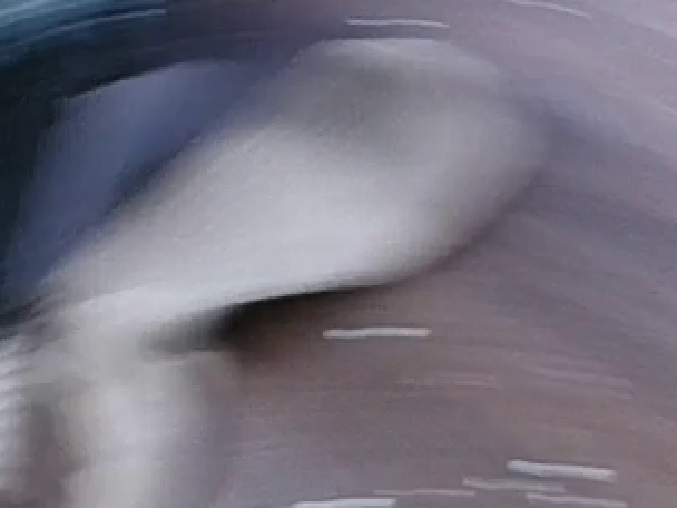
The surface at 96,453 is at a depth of 18.2 centimeters.
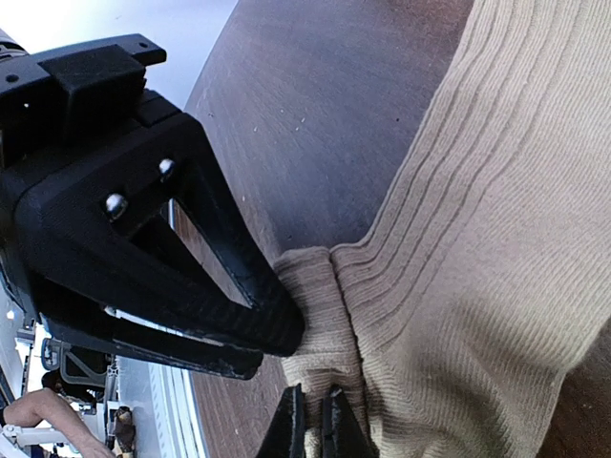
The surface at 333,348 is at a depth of 9.0 centimeters.
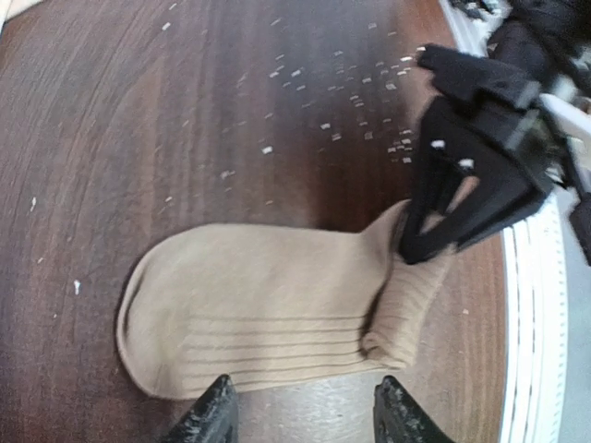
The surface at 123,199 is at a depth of 12.9 centimeters.
